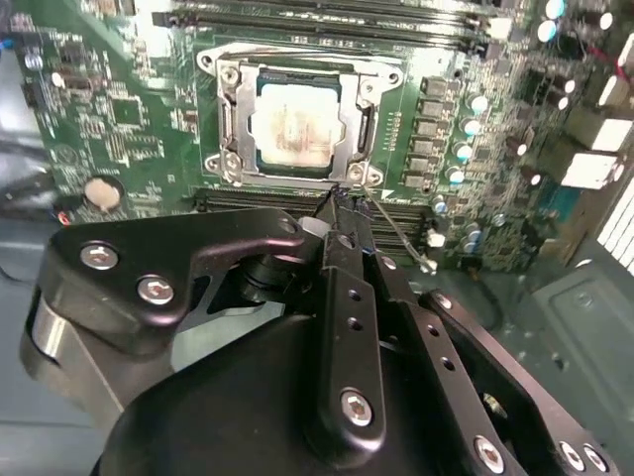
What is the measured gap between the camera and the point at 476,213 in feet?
0.80

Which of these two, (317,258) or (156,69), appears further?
(156,69)

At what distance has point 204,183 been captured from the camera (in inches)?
9.19

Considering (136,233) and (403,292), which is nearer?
(136,233)

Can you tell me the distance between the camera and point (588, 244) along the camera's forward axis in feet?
0.69

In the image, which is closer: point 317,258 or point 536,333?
point 317,258

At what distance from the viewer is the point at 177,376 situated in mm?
62

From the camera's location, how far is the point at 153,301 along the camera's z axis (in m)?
0.07

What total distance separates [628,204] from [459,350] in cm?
14.9

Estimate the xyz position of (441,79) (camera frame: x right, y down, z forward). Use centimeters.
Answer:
(6.4, -7.9, 19.7)

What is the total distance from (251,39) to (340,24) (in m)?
0.04

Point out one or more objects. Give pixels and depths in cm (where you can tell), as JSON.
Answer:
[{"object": "thin wire locking lever", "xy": [398, 235]}, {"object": "silver cpu cover", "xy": [230, 118], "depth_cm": 20.5}]

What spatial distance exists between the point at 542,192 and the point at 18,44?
0.29 m

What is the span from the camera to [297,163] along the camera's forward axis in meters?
0.22

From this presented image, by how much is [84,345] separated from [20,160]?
0.24m

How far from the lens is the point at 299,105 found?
19.9cm

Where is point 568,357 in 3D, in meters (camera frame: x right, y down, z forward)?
(0.120, 0.058, 0.184)

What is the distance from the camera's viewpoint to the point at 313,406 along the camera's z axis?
6.2 cm
